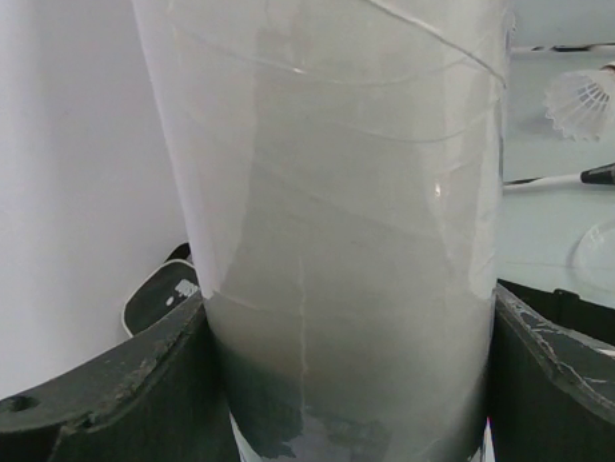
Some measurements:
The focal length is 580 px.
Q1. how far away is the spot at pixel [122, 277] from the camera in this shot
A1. Around 71.5 centimetres.

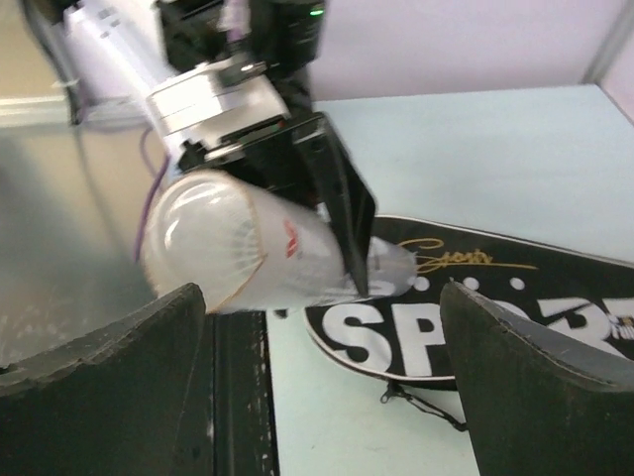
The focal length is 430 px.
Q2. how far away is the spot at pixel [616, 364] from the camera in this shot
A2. Around 7.5 centimetres.

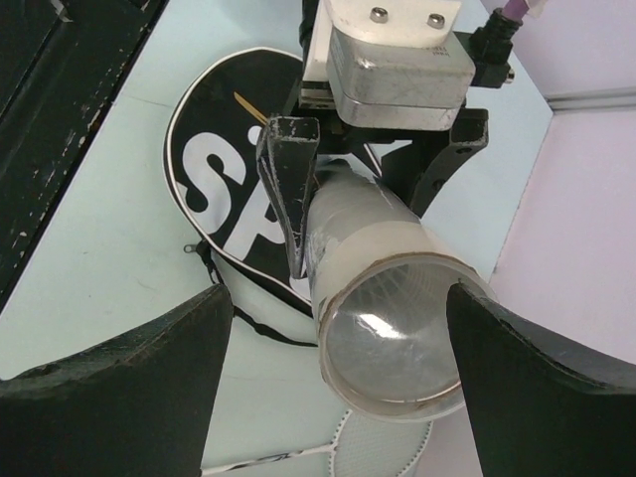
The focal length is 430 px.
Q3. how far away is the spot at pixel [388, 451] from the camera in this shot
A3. Around 72.1 centimetres.

